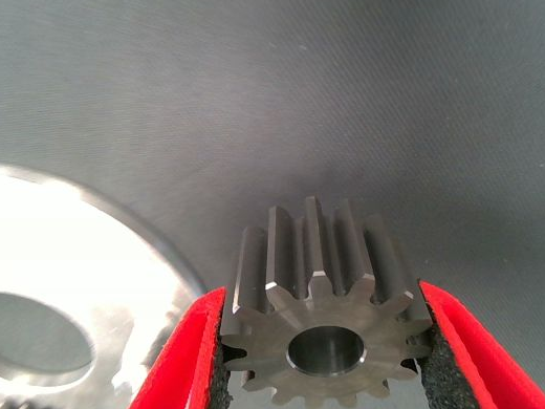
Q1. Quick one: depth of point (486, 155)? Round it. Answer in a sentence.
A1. The photo places point (486, 155) at a depth of 0.11 metres.

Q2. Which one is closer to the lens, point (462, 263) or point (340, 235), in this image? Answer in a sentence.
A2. Of point (462, 263) and point (340, 235), the camera is closer to point (340, 235).

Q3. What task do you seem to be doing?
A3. I seem to be picking up or placing a metal gear.

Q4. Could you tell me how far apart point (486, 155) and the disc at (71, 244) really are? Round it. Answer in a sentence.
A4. Going straight from point (486, 155) to the disc at (71, 244) covers 0.12 metres.

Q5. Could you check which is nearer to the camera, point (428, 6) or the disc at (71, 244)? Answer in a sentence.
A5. Comparing point (428, 6) and the disc at (71, 244), the smaller distance from the camera belongs to point (428, 6).

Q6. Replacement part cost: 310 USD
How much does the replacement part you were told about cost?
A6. 310 USD

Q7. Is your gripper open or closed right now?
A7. Closed around a gear

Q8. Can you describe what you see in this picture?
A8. A toothed metal gear with a round hole sits between two red fingers with black padding, beside a shiny round metal part with a hole, over a dark grey surface.

